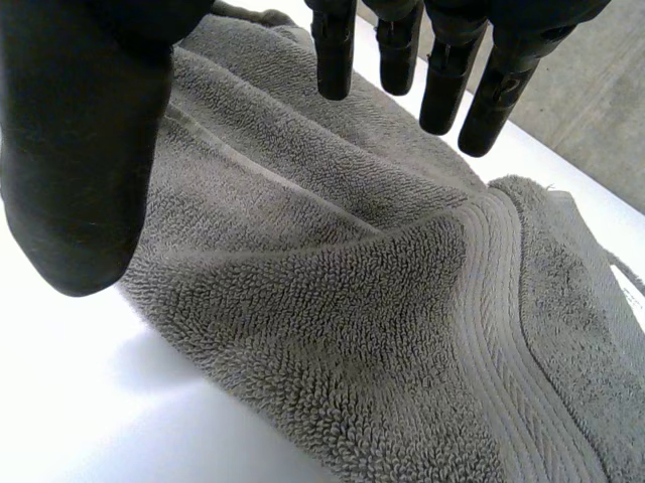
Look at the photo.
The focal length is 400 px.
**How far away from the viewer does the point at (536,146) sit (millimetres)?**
approximately 591 mm

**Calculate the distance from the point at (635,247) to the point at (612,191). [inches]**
approximately 5.5 in

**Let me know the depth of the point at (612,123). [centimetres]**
approximately 54.2 cm

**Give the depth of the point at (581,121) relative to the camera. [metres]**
approximately 0.570 m

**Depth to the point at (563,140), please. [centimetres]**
approximately 59.1 cm

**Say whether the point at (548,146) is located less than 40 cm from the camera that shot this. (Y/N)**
N

